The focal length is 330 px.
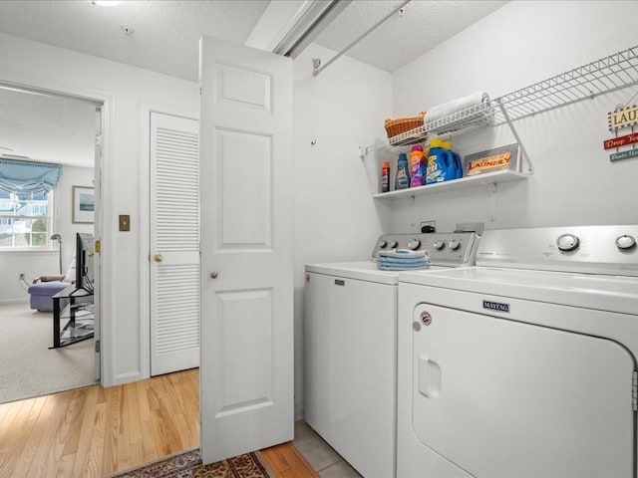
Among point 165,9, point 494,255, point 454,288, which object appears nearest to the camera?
point 454,288

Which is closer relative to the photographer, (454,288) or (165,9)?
(454,288)

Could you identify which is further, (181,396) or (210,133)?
(181,396)

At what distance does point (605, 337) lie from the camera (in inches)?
29.6

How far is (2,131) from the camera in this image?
13.3 feet

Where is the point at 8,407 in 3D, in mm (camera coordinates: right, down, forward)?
(-1949, 1061, 2072)

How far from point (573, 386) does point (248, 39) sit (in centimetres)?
242

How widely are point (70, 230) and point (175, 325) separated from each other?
15.4 feet

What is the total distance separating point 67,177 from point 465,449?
716cm

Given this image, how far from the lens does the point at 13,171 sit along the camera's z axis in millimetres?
5340

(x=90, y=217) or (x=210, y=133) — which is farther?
(x=90, y=217)

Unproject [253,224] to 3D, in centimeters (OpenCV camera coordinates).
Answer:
(-32, -7, 164)

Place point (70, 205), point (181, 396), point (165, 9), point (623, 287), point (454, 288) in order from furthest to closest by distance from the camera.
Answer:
1. point (70, 205)
2. point (181, 396)
3. point (165, 9)
4. point (454, 288)
5. point (623, 287)

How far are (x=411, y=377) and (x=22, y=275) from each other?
6820mm

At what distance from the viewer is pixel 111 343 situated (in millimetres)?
2367

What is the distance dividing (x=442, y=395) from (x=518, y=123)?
1.37m

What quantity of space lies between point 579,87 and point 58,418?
322 centimetres

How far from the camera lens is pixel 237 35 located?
214 cm

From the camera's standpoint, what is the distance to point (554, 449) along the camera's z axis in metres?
0.83

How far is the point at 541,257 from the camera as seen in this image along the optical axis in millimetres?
1350

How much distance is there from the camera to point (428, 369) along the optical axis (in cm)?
115

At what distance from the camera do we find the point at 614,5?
52.7 inches

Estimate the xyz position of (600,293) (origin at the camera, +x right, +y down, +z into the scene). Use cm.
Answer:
(65, 13, 76)
